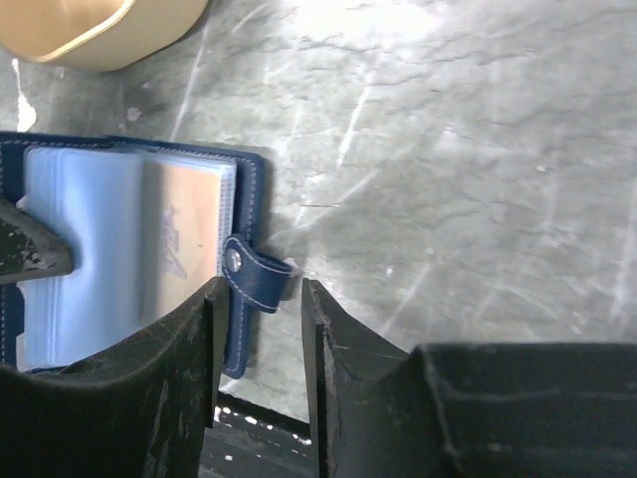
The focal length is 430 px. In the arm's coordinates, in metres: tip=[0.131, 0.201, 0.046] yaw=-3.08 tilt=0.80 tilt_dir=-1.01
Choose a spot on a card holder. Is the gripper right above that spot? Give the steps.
Card holder: pixel (256, 273)
Going straight down, the gripper lands at: (308, 264)
Error right in the picture ≈ -0.014 m
Error up in the picture ≈ 0.000 m
Picture right, in the arm's axes = (cos(yaw), sin(yaw)) = (cos(-3.08), sin(-3.08)) = (-0.998, -0.062)
Picture up, in the arm's axes = (-sin(yaw), cos(yaw)) = (0.062, -0.998)
Move = error right * picture right + error up * picture up = -0.014 * (-0.998, -0.062) + 0.000 * (0.062, -0.998) = (0.014, 0.001) m
Goal = tip + move = (0.131, 0.201) + (0.014, 0.001) = (0.145, 0.202) m
Length of the move = sqrt(0.014^2 + 0.001^2) = 0.014 m
Lined up (within 0.02 m)? 0.014 < 0.02, so yes
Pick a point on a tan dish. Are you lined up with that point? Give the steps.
Tan dish: pixel (95, 35)
Going straight down, the gripper lands at: (308, 264)
Error right in the picture ≈ -0.065 m
Error up in the picture ≈ 0.089 m
Picture right, in the arm's axes = (cos(yaw), sin(yaw)) = (cos(-3.08), sin(-3.08)) = (-0.998, -0.062)
Picture up, in the arm's axes = (-sin(yaw), cos(yaw)) = (0.062, -0.998)
Move = error right * picture right + error up * picture up = -0.065 * (-0.998, -0.062) + 0.089 * (0.062, -0.998) = (0.070, -0.085) m
Goal = tip + move = (0.131, 0.201) + (0.070, -0.085) = (0.201, 0.116) m
Length of the move = sqrt(0.070^2 + (-0.085)^2) = 0.110 m
Lined up (within 0.02 m)? 0.110 >= 0.02, so no
